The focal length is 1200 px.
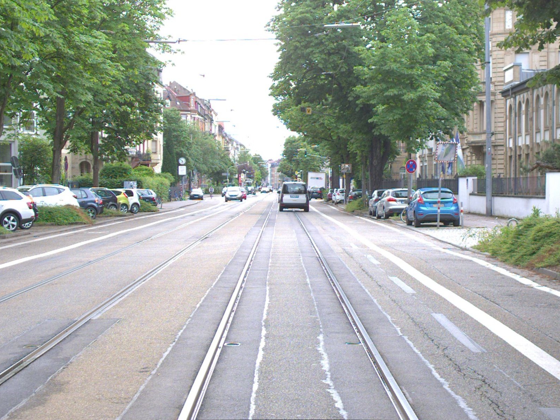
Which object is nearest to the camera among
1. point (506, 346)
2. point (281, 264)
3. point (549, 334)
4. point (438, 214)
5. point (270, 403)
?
point (270, 403)

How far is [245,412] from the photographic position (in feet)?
26.5

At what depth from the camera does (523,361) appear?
10741 millimetres

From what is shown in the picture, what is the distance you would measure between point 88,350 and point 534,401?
4364 mm

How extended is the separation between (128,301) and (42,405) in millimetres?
7583

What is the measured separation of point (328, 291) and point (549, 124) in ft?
194

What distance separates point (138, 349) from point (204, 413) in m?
3.09

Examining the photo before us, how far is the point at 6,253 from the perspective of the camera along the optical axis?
27454 mm

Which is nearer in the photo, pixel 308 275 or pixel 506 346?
pixel 506 346

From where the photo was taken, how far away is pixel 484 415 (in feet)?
26.7

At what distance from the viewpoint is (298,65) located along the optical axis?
66.8 metres

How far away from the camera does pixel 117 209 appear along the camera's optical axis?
60313mm

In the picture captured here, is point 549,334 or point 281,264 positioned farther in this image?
point 281,264

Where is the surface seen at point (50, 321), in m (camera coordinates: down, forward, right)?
(1.26, 13.62, -2.61)

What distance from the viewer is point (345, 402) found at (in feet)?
28.1

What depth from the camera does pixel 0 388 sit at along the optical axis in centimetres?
920

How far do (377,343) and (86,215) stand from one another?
3677cm

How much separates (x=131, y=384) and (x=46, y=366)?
1441 mm

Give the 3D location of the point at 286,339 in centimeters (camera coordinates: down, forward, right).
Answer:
(129, 1202, 6)

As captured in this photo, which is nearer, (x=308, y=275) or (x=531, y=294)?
(x=531, y=294)

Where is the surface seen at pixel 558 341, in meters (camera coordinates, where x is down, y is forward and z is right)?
(1.34, 12.26, 2.84)

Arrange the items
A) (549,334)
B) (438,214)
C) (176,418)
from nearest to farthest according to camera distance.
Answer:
(176,418), (549,334), (438,214)

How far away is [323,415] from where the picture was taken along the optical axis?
8.00m
